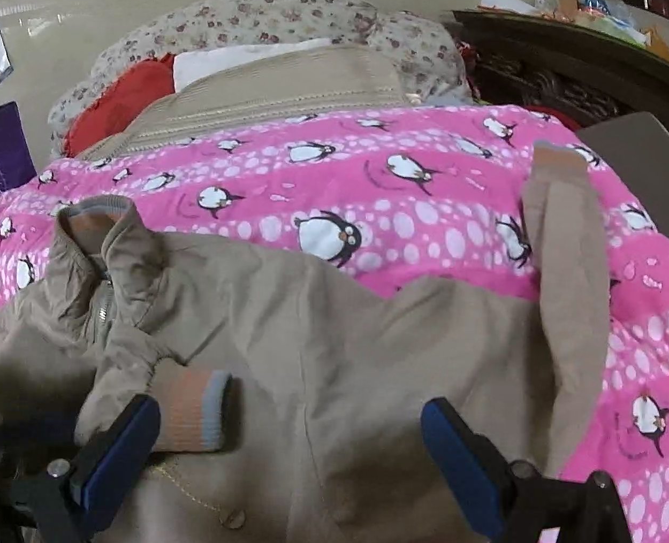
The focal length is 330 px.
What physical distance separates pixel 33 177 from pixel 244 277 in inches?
29.38

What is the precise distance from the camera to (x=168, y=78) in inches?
26.94

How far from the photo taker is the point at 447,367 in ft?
0.620

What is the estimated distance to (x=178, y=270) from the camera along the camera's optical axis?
9.67 inches

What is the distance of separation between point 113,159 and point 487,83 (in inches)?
41.85

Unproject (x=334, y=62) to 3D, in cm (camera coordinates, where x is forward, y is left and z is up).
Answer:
(60.0, -1.6, 44.9)

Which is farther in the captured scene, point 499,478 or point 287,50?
point 287,50

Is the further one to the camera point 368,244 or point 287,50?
point 287,50

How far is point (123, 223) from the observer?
20.9cm

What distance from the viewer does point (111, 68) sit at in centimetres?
69.4

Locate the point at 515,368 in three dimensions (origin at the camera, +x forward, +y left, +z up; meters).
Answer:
(0.191, -0.125, -0.061)

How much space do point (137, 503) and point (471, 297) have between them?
0.266 metres

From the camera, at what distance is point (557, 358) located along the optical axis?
16.3 cm

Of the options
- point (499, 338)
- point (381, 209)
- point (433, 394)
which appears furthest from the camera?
point (381, 209)

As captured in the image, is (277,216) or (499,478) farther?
(277,216)

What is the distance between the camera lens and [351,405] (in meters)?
0.172

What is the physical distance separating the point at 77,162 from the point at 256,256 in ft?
1.715

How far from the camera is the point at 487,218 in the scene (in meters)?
0.278

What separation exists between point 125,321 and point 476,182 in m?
0.348

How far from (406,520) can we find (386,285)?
17.2 centimetres

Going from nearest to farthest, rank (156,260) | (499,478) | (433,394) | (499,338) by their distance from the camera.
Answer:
1. (499,478)
2. (433,394)
3. (499,338)
4. (156,260)

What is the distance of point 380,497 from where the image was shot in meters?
0.136

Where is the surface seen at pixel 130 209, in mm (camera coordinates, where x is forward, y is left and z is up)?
(212, 152, 51)
